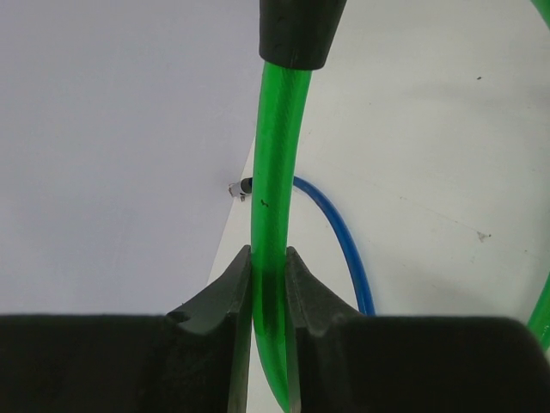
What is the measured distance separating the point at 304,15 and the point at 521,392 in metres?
0.07

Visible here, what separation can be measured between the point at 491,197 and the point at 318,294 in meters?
0.18

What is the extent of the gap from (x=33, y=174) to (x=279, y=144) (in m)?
0.51

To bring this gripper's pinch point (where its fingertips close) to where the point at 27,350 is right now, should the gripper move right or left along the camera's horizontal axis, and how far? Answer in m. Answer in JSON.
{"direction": "left", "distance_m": 0.020}

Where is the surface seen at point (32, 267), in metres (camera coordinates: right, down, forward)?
(-0.379, 0.086, 0.508)

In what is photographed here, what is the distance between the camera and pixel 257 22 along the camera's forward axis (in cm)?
51.8

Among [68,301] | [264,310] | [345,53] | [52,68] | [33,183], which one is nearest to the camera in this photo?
[264,310]

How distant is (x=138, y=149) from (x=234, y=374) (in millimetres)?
508

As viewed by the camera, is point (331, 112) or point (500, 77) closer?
point (500, 77)

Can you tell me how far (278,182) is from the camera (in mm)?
99

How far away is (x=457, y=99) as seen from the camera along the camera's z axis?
9.72 inches

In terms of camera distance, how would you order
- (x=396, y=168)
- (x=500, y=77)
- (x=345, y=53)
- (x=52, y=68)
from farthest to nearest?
(x=52, y=68)
(x=345, y=53)
(x=396, y=168)
(x=500, y=77)

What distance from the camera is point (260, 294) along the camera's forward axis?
0.377ft

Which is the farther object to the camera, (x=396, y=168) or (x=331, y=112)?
(x=331, y=112)

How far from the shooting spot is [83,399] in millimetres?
29

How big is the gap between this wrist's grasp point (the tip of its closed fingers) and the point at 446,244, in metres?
0.15

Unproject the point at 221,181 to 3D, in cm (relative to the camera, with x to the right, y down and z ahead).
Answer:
(-9.8, -5.3, 58.3)

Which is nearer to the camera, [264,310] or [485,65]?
[264,310]

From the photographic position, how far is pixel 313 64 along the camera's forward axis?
3.15 inches

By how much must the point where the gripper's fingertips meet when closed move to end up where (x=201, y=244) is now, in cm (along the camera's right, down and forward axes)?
(-13.6, 4.2, 46.2)

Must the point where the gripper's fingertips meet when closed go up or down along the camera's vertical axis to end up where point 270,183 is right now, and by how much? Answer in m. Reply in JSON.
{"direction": "up", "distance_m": 0.027}

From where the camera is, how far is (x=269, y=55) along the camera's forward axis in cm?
7.9

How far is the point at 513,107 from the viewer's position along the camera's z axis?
211 millimetres

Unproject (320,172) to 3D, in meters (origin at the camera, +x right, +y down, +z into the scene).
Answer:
(0.049, -0.045, 0.385)

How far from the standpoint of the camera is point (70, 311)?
556mm

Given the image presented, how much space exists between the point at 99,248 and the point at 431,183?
50.4 cm

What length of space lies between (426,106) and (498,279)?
0.15m
